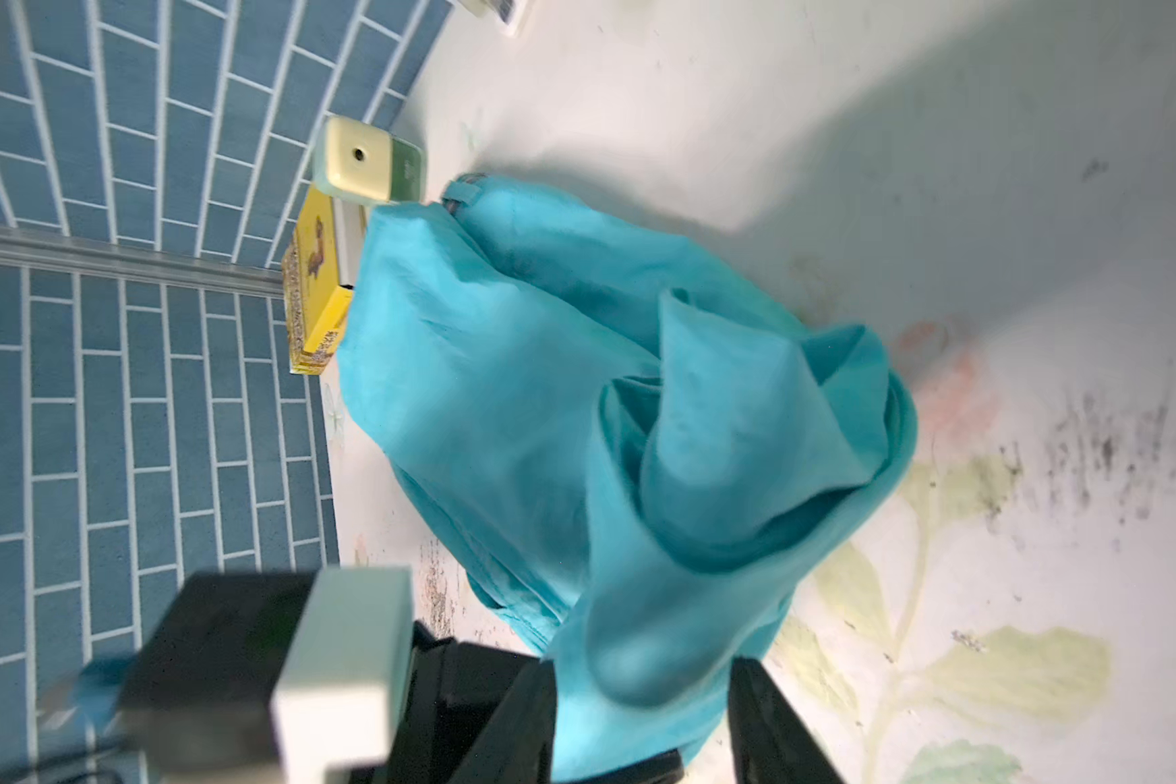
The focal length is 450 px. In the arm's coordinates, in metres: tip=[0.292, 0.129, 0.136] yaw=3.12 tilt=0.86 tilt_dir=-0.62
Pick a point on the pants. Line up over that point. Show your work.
Pants: pixel (500, 385)
Where the gripper would land: (844, 543)
Offset right in the image ≈ -0.162 m
Offset up in the image ≈ 0.062 m
Image right, in the arm's axes = (cos(yaw), sin(yaw)) = (cos(3.12), sin(3.12)) = (-1.000, 0.022)
Image up, in the arm's axes = (-sin(yaw), cos(yaw)) = (-0.022, -1.000)
Move = offset right · image right + offset up · image up = -0.162 · (-1.000, 0.022) + 0.062 · (-0.022, -1.000) = (0.161, -0.066) m
Target = tip + move = (0.292, 0.129) + (0.161, -0.066) = (0.453, 0.063) m
Distance to move = √(0.161² + (-0.066)²) = 0.174 m
Already lined up (within 0.02 m)? 0.174 ≥ 0.02, so no
